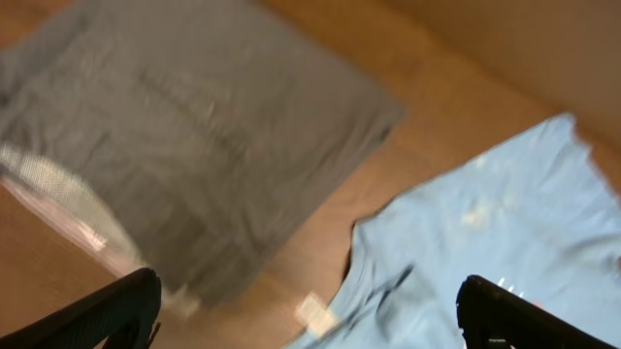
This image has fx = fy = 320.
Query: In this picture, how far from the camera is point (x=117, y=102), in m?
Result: Roughly 0.276m.
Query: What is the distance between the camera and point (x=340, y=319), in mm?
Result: 328mm, roughly.
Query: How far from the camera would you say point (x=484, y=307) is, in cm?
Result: 8.2cm, roughly.
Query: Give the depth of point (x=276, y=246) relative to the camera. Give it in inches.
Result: Estimated at 10.2in.
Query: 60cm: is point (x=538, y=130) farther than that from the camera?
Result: No
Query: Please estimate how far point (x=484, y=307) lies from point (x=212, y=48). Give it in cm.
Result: roughly 30.1cm
